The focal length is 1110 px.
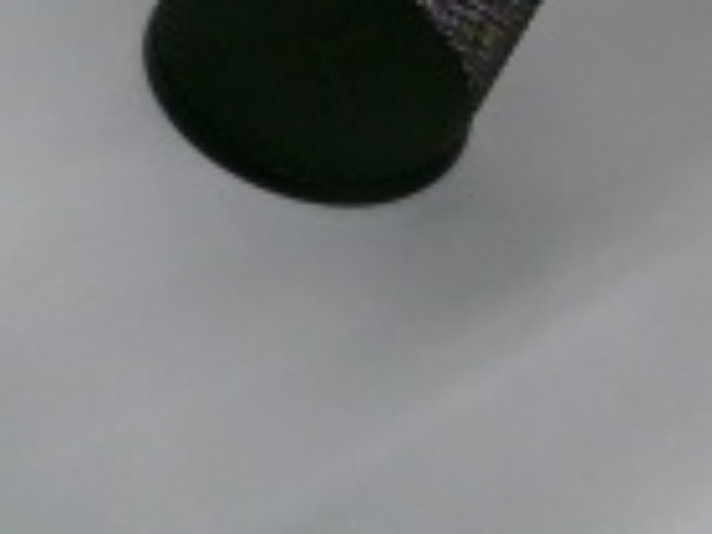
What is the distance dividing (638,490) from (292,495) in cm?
7.3

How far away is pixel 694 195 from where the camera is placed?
11.56 inches

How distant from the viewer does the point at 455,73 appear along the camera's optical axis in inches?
9.11

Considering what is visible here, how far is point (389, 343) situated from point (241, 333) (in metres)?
0.032

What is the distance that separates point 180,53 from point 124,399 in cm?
8.2

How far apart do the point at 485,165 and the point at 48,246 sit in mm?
111

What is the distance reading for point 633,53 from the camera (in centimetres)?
32.4

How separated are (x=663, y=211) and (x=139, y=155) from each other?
0.133m

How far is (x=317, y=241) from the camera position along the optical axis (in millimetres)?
244

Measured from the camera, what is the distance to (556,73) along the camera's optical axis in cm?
30.7

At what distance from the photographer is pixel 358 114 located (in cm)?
23.4

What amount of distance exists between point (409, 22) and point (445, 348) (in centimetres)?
6.9

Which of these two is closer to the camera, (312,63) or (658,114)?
(312,63)

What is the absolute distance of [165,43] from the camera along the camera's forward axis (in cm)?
24.6

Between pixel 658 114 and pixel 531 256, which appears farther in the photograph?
pixel 658 114

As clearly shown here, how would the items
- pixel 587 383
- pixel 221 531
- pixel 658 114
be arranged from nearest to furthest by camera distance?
1. pixel 221 531
2. pixel 587 383
3. pixel 658 114

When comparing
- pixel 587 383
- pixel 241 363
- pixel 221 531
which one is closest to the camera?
pixel 221 531

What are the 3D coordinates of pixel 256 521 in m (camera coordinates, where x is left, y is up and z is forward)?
(0.018, -0.045, 0.200)

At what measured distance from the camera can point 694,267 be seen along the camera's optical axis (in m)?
0.278

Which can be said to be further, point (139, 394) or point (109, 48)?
point (109, 48)

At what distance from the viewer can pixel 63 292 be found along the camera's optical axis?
0.214 metres

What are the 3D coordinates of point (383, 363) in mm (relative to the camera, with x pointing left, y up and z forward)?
(-5, -19, 230)

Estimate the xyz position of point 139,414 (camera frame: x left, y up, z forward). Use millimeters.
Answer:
(40, -27, 205)
